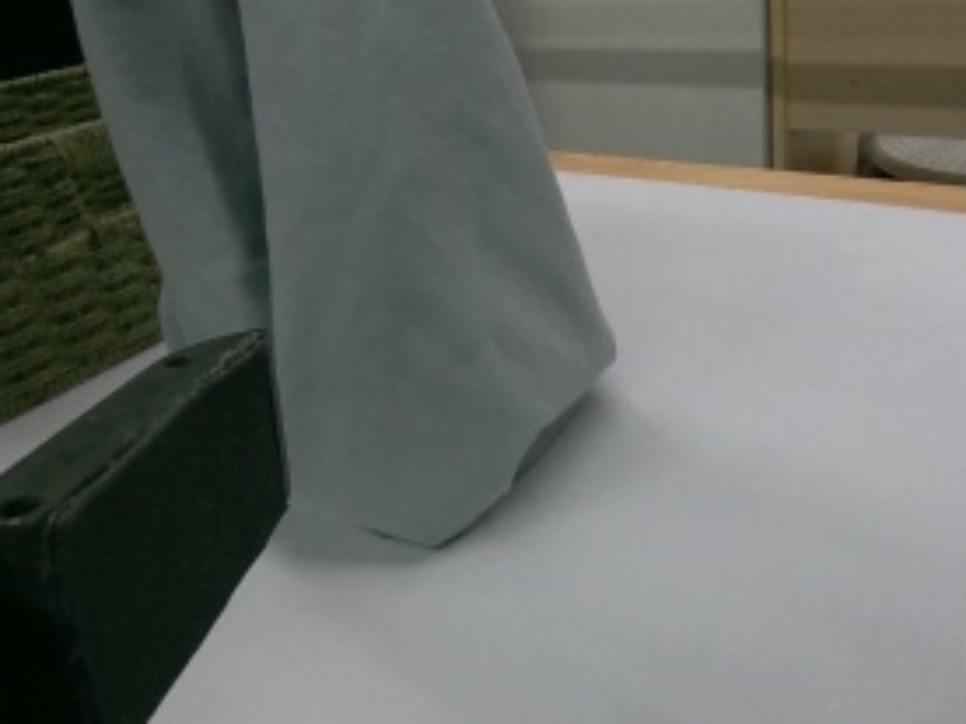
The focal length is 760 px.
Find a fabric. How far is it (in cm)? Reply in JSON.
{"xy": [313, 96], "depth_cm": 22.4}
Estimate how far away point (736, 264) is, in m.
0.41
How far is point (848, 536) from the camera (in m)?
0.24
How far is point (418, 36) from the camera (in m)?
0.23
